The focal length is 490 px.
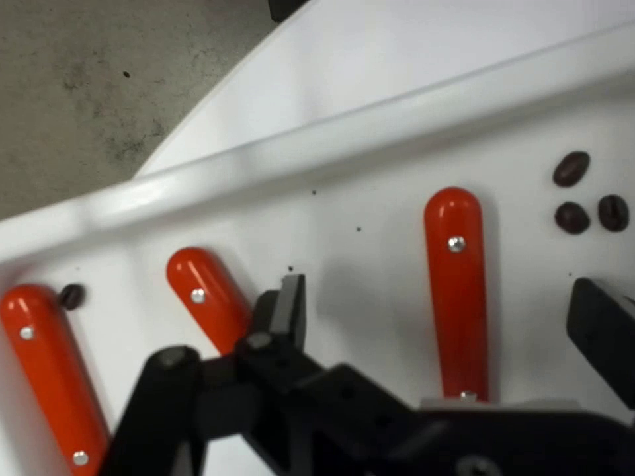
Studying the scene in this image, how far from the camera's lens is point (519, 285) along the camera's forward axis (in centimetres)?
15.4

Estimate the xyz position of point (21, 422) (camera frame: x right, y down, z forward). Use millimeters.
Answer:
(-105, 65, 178)

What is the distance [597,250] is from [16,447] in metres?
0.208

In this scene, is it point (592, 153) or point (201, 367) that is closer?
point (201, 367)

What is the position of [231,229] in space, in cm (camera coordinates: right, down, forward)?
(-2.9, -0.3, 16.6)

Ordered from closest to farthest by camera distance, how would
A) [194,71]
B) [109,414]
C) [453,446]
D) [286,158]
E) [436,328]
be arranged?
[453,446] < [286,158] < [436,328] < [109,414] < [194,71]

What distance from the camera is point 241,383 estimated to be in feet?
0.373

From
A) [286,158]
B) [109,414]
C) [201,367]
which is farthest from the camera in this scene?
[109,414]

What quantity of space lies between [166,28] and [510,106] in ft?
3.043

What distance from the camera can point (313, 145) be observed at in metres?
0.135

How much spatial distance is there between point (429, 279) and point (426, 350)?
26mm

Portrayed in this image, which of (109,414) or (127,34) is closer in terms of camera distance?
(109,414)

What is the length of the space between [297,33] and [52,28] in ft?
3.254

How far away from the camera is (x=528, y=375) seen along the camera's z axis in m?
0.158

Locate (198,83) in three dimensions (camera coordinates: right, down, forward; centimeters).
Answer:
(-22.4, -29.3, 93.3)

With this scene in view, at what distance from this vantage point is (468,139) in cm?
14.6

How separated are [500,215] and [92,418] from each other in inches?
6.36

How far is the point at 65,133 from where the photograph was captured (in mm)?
989

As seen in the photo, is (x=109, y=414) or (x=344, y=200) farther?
(x=109, y=414)

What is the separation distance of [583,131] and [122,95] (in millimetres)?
965

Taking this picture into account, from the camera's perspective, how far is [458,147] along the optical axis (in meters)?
0.148

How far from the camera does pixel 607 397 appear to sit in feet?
0.506

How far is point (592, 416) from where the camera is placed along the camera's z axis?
9.3cm
